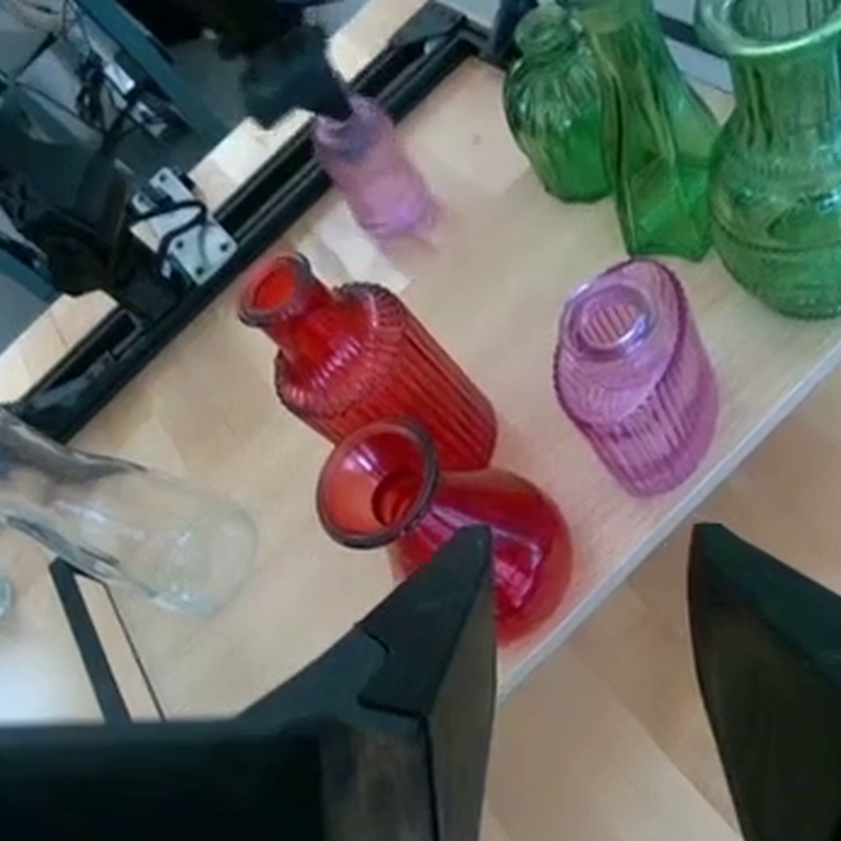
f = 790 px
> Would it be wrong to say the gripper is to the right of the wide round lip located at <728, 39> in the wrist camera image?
Yes
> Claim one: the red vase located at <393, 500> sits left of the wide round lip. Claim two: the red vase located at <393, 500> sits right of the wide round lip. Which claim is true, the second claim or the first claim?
The first claim
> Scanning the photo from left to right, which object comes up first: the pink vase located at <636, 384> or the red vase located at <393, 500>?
The red vase
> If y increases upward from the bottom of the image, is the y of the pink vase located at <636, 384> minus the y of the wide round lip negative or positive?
Negative
